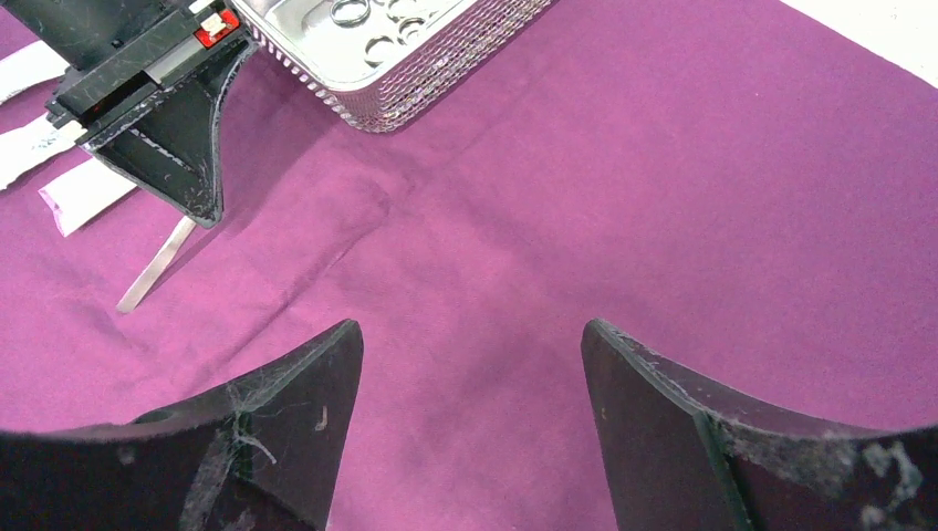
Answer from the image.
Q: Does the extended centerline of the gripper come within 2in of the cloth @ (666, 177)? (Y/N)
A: N.
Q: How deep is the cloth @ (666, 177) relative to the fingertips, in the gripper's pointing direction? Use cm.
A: 16.9cm.
